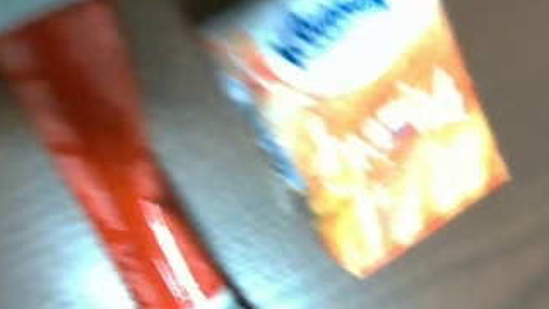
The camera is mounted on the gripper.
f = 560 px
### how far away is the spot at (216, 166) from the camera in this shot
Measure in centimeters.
About 15.6 centimeters.

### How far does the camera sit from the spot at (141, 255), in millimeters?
Depth: 143 millimeters.

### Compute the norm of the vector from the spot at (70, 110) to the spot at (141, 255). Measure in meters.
I'd say 0.042 meters.

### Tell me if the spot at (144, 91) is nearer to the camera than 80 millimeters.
No

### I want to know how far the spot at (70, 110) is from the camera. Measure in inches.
5.2 inches or so.

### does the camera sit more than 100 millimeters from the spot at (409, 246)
Yes

